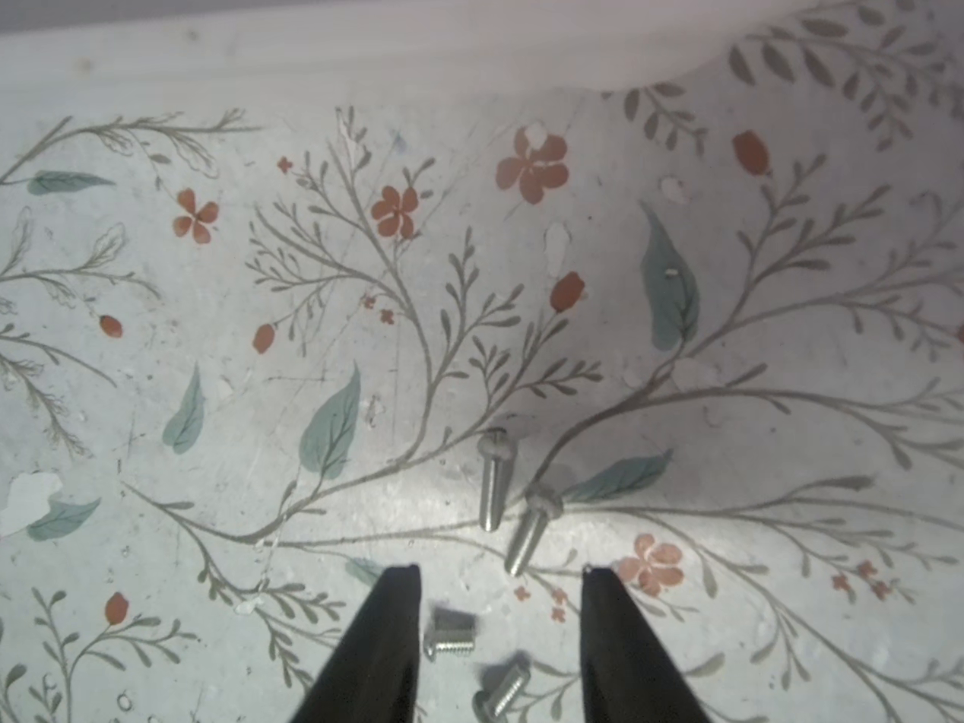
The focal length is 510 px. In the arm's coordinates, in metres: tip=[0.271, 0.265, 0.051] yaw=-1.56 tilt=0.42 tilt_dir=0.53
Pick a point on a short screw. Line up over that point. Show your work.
Short screw: pixel (496, 445)
Going straight down, the gripper lands at: (531, 502)
Offset right in the image ≈ -0.009 m
Offset up in the image ≈ 0.014 m
Image right, in the arm's axes = (cos(yaw), sin(yaw)) = (cos(-1.56), sin(-1.56)) = (0.011, -1.000)
Image up, in the arm's axes = (-sin(yaw), cos(yaw)) = (1.000, 0.011)
Move = offset right × image right + offset up × image up = -0.009 × (0.011, -1.000) + 0.014 × (1.000, 0.011) = (0.014, 0.009) m
New position = tip + move = (0.271, 0.265) + (0.014, 0.009) = (0.285, 0.274) m
Distance to move = √(0.014² + 0.009²) = 0.017 m
Lined up before the move (within 0.02 m)? 0.017 < 0.02, so yes
